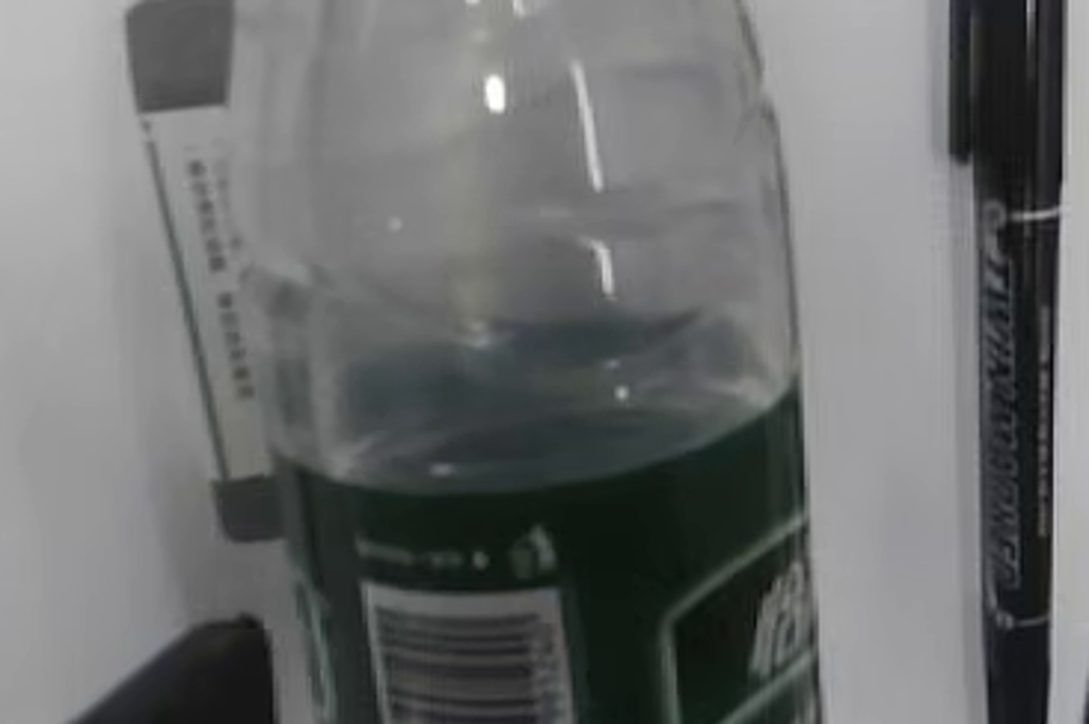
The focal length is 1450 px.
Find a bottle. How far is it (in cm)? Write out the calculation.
Position in the image: (514, 215)
Opposite edges: (267, 411), (796, 365)
Size in the image = √((796 − 267)² + (411 − 365)²) = 531 px
Actual size ≈ 5.7 cm
Distance from the camera = focal length × actual size ÷ size in the image = 1450 × 5.7 ÷ 531 = 15.6 cm
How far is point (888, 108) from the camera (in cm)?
20.0
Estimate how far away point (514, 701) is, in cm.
14.7
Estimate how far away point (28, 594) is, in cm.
18.9
